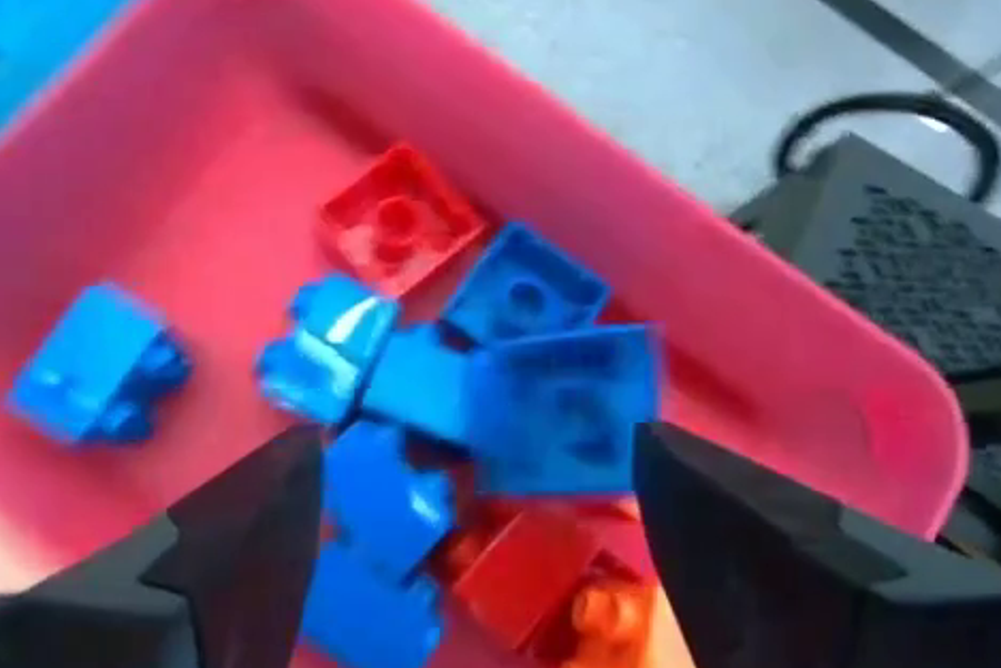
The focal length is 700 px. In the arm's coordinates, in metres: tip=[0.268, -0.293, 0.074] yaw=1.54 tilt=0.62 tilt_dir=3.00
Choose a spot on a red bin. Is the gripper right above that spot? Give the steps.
Red bin: at (833, 406)
Where the gripper would land: (439, 469)
Error right in the image ≈ 0.088 m
Error up in the image ≈ 0.014 m
Image right, in the arm's axes = (cos(yaw), sin(yaw)) = (cos(1.54), sin(1.54)) = (0.031, 1.000)
Image up, in the arm's axes = (-sin(yaw), cos(yaw)) = (-1.000, 0.031)
Move = error right * image right + error up * image up = 0.088 * (0.031, 1.000) + 0.014 * (-1.000, 0.031) = (-0.011, 0.088) m
Target = tip + move = (0.268, -0.293) + (-0.011, 0.088) = (0.257, -0.205) m
Length of the move = sqrt((-0.011)^2 + 0.088^2) = 0.089 m
Lined up (within 0.02 m)? 0.089 >= 0.02, so no
